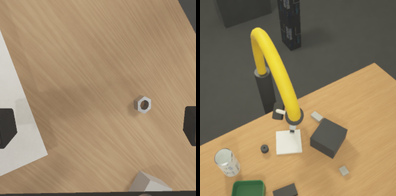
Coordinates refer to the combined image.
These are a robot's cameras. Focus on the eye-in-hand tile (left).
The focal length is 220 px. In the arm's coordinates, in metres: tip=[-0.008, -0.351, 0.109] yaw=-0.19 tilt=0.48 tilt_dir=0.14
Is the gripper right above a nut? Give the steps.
Nut: at (145, 105)
Where the gripper would land: (78, 103)
Offset right in the picture: about 0.056 m
Offset up in the picture: about -0.007 m
Picture right, in the arm's axes = (cos(yaw), sin(yaw)) = (cos(-0.19), sin(-0.19)) = (0.982, -0.189)
Picture up, in the arm's axes = (-sin(yaw), cos(yaw)) = (0.189, 0.982)
Move = offset right * picture right + offset up * picture up = 0.056 * (0.982, -0.189) + (-0.007) * (0.189, 0.982) = (0.054, -0.017) m
New position = tip + move = (-0.008, -0.351) + (0.054, -0.017) = (0.046, -0.368) m
Distance to move = sqrt(0.054^2 + (-0.017)^2) = 0.057 m
Lined up (within 0.02 m)? 0.057 >= 0.02, so no
